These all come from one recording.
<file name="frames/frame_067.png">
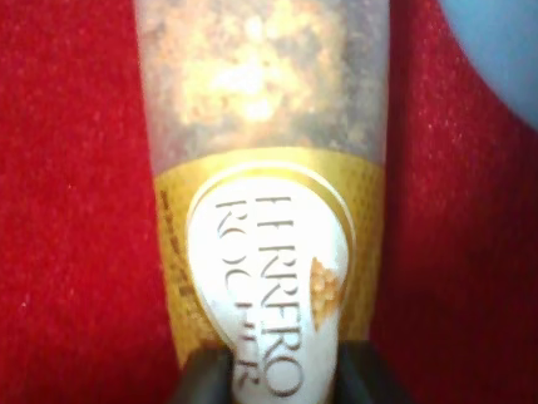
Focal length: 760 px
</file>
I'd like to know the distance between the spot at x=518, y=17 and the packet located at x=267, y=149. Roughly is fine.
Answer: 2 in
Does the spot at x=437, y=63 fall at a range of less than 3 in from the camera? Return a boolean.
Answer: false
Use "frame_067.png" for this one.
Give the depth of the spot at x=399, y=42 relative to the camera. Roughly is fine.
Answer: 6 in
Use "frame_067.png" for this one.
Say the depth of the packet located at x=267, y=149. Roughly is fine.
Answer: 4 in
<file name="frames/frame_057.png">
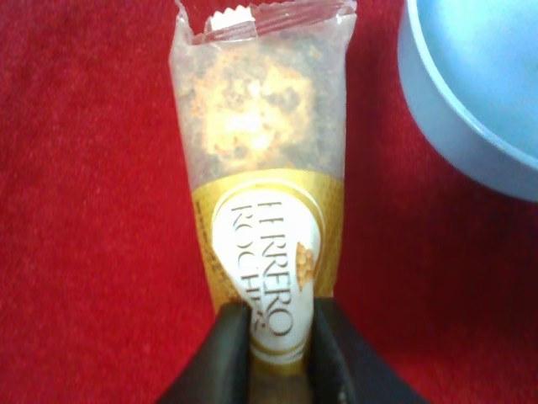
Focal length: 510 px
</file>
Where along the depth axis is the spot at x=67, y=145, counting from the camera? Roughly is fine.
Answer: 8 in
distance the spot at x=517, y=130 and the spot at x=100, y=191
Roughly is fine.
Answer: 6 in
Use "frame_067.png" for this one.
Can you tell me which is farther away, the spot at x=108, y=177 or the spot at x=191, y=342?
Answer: the spot at x=108, y=177
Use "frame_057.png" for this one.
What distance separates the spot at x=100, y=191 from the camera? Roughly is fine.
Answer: 8 in
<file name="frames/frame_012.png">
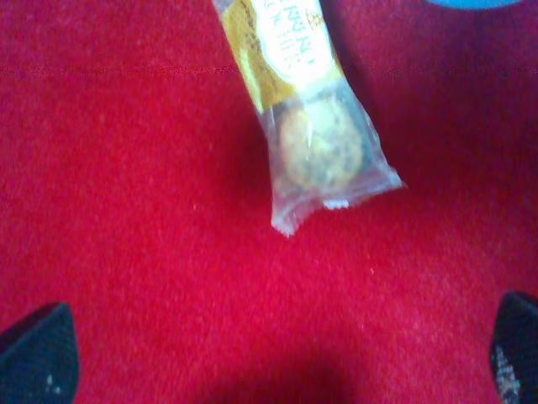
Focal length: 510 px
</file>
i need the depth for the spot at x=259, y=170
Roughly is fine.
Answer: 8 in
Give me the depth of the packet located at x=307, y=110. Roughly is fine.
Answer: 7 in
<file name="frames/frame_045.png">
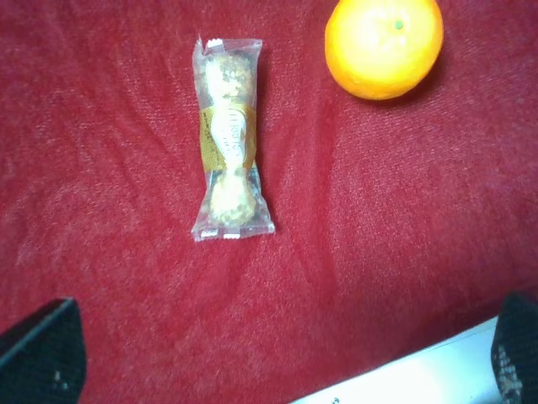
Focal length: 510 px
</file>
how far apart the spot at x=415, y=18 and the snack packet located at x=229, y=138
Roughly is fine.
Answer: 5 in
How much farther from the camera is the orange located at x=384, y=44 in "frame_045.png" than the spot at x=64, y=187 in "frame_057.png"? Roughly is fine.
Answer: 5 in
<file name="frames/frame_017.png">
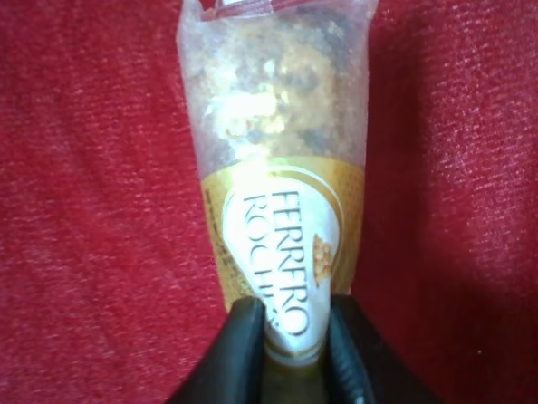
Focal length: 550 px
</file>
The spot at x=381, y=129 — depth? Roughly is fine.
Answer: 7 in
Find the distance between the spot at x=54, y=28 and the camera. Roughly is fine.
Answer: 7 in
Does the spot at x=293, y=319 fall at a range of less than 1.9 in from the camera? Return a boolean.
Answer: false
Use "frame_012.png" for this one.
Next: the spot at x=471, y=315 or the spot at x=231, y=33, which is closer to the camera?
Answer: the spot at x=231, y=33
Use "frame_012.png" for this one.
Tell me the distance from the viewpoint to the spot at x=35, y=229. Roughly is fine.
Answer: 8 in
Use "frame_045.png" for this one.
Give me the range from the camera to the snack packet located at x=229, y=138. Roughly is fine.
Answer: 13 in
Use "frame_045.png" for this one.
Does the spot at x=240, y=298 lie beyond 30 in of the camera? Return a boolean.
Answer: false
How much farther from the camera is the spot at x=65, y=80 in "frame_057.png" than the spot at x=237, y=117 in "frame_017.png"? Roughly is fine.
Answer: 4 in
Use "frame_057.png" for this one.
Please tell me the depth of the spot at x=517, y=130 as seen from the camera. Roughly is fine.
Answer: 7 in
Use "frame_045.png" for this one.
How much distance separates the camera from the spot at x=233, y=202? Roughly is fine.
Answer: 13 in
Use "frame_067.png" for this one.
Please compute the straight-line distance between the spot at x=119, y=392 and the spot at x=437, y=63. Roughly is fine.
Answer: 3 in
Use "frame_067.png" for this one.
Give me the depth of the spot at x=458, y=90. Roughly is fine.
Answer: 6 in
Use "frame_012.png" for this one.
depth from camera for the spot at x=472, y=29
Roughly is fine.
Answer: 8 in
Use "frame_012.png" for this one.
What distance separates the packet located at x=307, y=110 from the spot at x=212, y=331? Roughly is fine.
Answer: 4 in
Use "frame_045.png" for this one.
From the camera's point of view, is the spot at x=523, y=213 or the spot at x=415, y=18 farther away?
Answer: the spot at x=523, y=213
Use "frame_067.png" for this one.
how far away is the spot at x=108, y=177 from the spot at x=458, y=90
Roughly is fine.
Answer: 3 in
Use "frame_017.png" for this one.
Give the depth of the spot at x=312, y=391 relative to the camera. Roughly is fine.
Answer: 3 in
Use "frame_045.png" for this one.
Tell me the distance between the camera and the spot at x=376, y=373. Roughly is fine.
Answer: 15 in
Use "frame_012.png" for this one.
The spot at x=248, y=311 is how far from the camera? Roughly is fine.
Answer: 9 in
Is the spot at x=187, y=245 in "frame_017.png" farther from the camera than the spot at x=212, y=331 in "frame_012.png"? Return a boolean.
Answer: false
